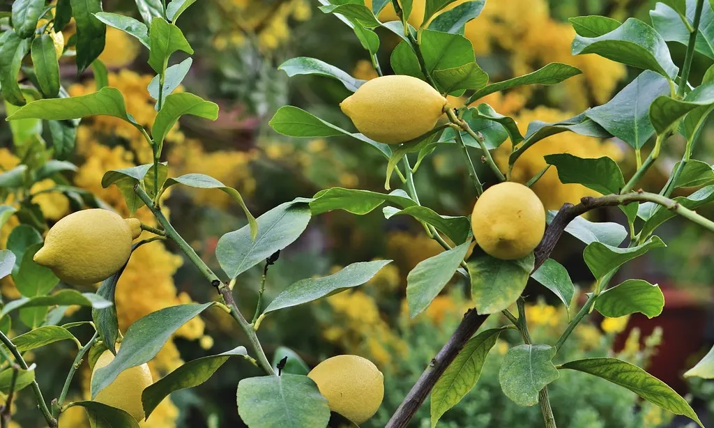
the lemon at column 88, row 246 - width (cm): 5.6
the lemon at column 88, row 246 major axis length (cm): 8.4
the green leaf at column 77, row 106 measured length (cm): 9.1
